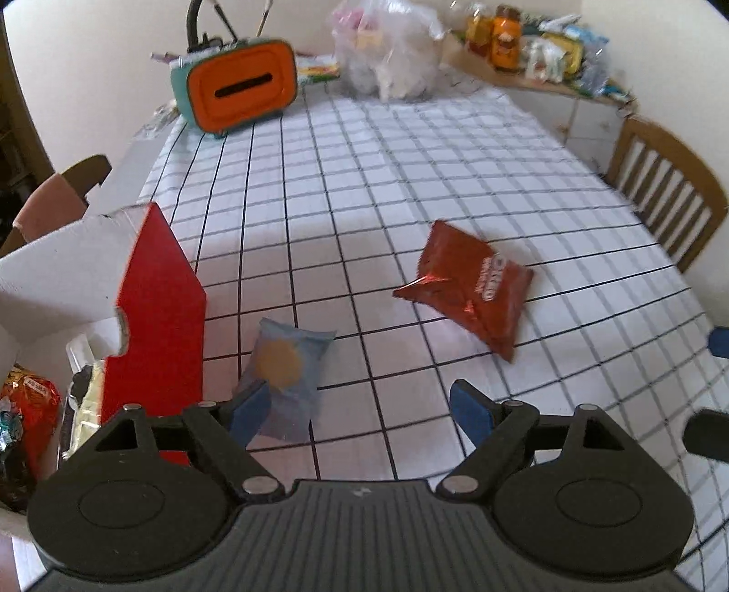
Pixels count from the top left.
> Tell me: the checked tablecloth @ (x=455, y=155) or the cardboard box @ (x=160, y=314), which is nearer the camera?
cardboard box
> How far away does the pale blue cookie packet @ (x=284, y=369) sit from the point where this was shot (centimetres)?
22.6
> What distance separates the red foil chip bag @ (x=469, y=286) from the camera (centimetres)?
23.8
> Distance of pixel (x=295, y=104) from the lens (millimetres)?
561
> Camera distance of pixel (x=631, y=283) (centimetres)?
28.7
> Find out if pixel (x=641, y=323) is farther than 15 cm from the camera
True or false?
true
